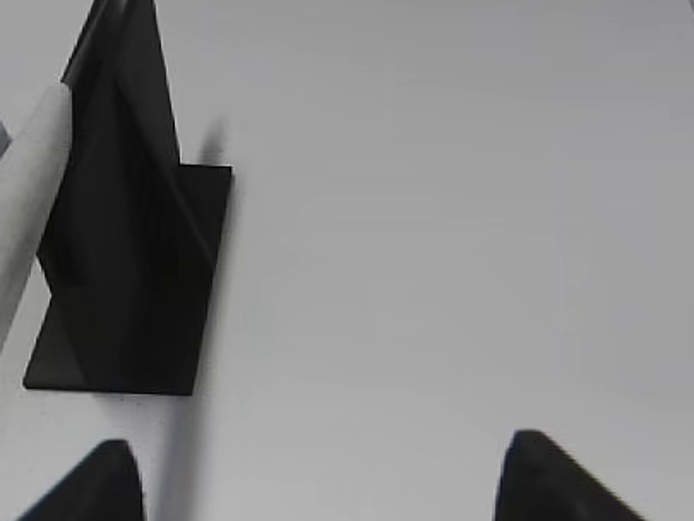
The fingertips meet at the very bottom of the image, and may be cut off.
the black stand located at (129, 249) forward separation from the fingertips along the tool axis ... 253mm
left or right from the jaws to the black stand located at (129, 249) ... Left
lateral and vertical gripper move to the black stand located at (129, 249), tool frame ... Left: 81mm / down: 48mm
